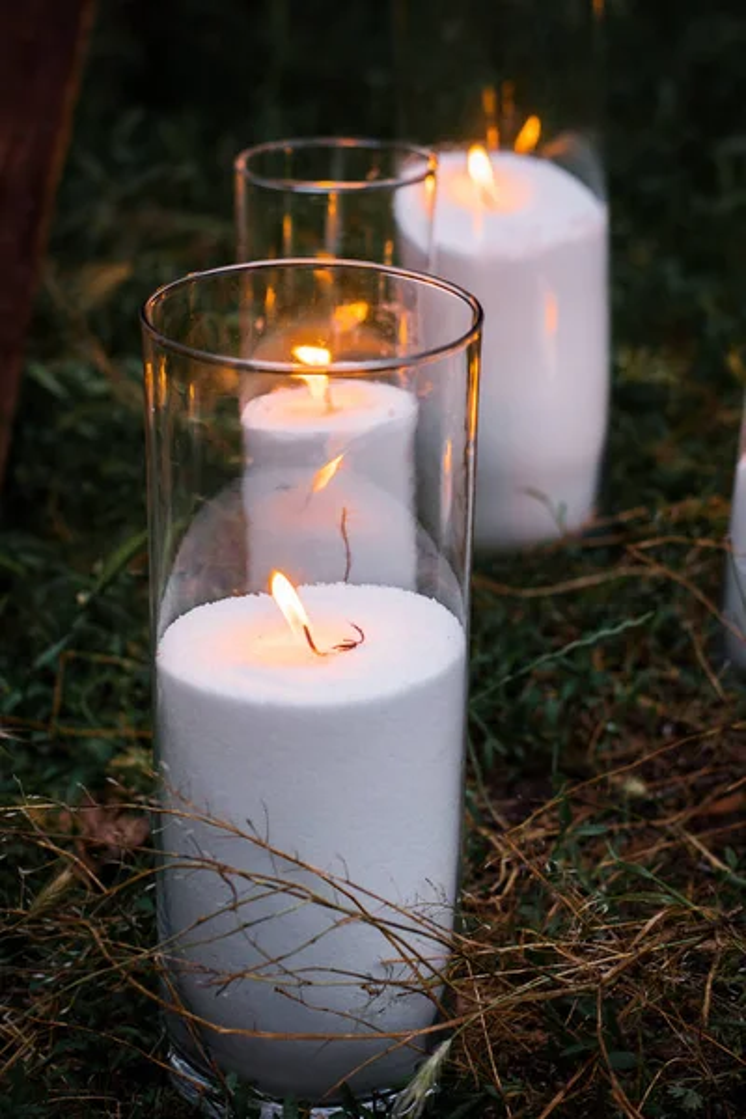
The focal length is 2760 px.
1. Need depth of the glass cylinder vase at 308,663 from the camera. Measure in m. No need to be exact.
0.83 m
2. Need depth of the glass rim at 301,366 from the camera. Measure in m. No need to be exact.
0.79 m
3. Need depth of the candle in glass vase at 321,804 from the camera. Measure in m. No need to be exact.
0.83 m
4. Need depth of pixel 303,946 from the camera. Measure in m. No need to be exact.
0.83 m
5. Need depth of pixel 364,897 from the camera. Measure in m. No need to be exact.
0.84 m
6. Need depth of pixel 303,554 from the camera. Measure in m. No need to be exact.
0.85 m
